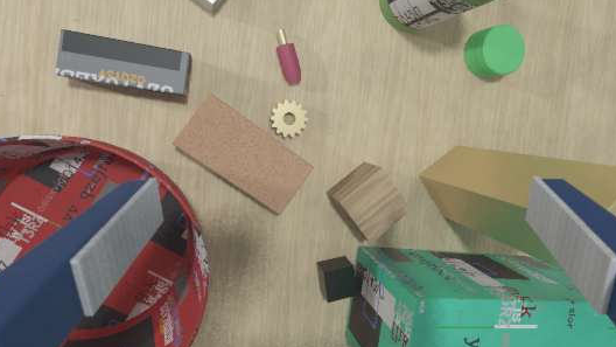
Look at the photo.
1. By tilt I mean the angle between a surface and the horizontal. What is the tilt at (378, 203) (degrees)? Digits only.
0
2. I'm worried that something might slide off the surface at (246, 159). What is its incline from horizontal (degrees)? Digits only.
0
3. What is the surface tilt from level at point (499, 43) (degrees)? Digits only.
0
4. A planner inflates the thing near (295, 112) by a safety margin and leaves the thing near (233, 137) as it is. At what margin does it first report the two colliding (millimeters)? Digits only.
4
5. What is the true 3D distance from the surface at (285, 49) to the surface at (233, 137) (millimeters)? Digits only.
68
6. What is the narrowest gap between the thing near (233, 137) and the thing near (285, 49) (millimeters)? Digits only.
36
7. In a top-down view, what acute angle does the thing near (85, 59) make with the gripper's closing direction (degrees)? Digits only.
9
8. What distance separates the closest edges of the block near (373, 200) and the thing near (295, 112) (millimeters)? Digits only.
47
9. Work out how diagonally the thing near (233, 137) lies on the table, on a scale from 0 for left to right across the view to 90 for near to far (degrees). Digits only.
36
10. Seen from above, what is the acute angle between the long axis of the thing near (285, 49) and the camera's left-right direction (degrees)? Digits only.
74
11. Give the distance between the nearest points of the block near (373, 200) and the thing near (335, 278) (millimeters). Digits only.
20
